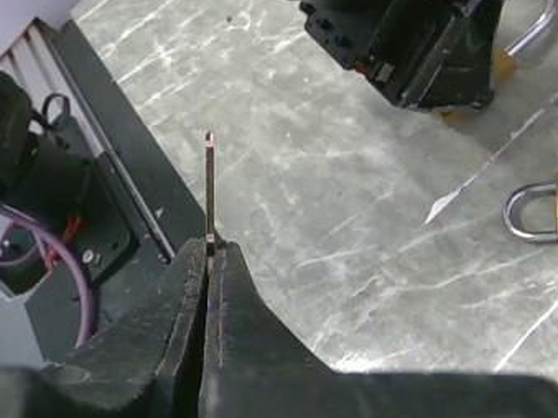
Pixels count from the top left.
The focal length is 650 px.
Tell me the distance from the camera to pixel x=114, y=86. -> 59.6 cm
Quick one: depth of pixel x=252, y=165? -> 45.5 cm
Estimate the distance between the camera and pixel x=427, y=204. -> 37.0 cm
What's the z-distance of pixel x=354, y=124 from the camera? -> 42.0 cm
distance from pixel x=252, y=165 to pixel x=114, y=86? -> 21.3 cm
